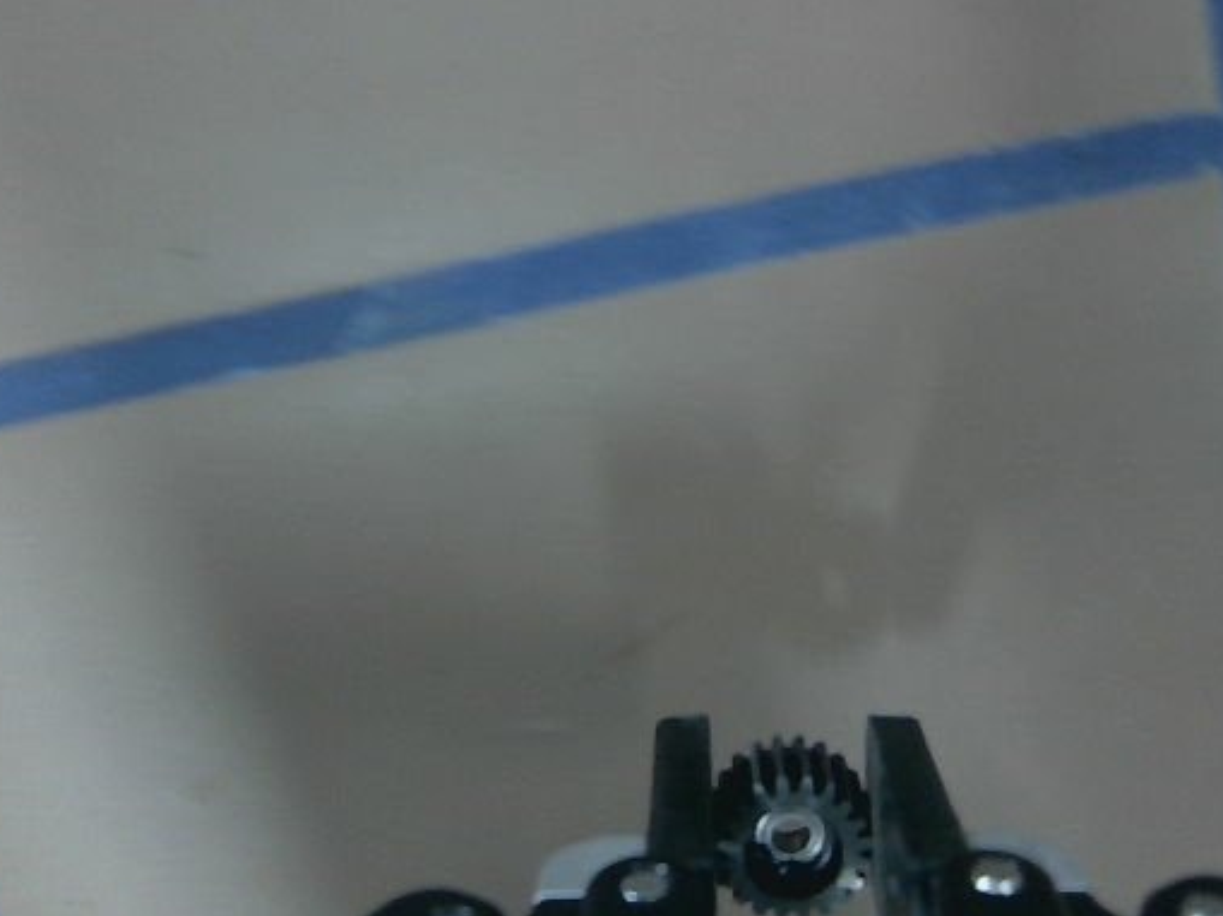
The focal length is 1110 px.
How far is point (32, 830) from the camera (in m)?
0.178
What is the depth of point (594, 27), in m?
0.154
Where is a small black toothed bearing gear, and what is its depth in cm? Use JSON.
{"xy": [794, 809], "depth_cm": 14.4}
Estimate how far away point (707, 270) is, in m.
0.161
